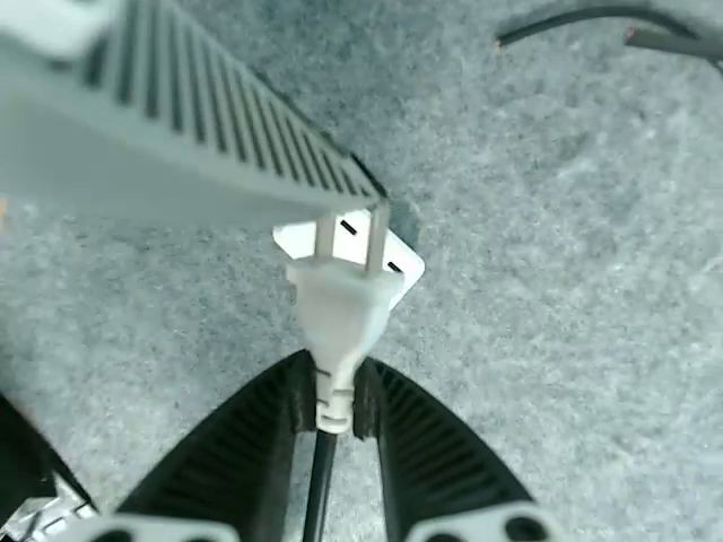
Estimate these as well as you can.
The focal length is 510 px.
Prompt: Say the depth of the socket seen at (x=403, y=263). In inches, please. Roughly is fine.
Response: The socket seen at (x=403, y=263) sits 8 inches from the camera.

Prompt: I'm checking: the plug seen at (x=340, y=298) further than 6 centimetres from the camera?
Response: yes

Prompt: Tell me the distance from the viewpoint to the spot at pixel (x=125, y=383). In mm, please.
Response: The spot at pixel (x=125, y=383) appears at a camera distance of 202 millimetres.

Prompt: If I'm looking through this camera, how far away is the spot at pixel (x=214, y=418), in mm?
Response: From the lens, the spot at pixel (x=214, y=418) is about 101 millimetres away.

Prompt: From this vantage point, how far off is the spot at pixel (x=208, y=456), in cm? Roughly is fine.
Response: From where the picture was taken, the spot at pixel (x=208, y=456) is about 9 centimetres away.

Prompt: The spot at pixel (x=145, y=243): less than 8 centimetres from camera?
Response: no

